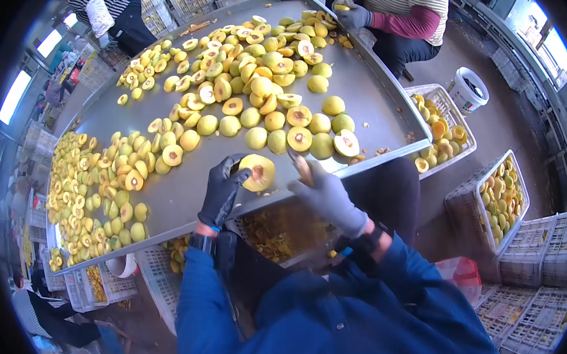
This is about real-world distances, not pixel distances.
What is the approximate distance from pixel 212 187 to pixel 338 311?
0.321 metres

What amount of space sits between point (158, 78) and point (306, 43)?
0.668m

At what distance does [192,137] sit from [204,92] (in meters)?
0.155

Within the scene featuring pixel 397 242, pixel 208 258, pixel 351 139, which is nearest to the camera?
pixel 397 242

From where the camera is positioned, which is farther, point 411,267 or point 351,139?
point 351,139

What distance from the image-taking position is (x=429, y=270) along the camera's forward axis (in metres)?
0.250

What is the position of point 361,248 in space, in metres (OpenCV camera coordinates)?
(0.138, 0.126, 0.317)

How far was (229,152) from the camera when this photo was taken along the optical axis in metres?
0.563

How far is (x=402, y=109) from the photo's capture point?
0.503 m

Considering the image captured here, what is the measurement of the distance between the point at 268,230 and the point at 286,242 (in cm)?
7.9

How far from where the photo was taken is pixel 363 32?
0.850 m

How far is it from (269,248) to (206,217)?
0.386m

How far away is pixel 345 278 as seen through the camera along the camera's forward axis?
39.5 cm

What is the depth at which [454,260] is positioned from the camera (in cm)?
50.7

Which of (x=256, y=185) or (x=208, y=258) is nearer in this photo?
(x=208, y=258)

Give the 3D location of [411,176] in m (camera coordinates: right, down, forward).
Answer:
(0.284, -0.005, 0.380)

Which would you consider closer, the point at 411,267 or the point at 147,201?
the point at 411,267

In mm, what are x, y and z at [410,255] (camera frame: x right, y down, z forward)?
(217, 132, 270)

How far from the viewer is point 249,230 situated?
0.705 meters

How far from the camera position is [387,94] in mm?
535

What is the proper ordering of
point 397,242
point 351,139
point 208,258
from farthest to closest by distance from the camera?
point 351,139 → point 208,258 → point 397,242

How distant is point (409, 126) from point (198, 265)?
2.126 ft

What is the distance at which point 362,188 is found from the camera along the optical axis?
43.5 cm
